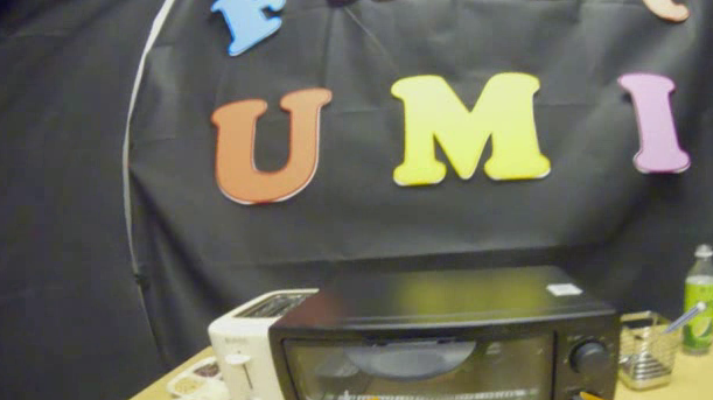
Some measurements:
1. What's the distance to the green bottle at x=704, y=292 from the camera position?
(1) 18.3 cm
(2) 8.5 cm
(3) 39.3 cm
(3) 39.3 cm
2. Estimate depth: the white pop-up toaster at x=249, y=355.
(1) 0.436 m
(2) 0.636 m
(1) 0.436 m
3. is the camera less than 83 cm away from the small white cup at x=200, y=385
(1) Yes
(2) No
(1) Yes
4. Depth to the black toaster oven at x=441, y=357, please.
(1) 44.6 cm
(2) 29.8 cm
(2) 29.8 cm
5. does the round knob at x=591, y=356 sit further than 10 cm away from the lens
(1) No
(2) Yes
(2) Yes
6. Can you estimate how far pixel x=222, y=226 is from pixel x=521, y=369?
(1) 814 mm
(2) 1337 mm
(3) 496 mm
(1) 814 mm
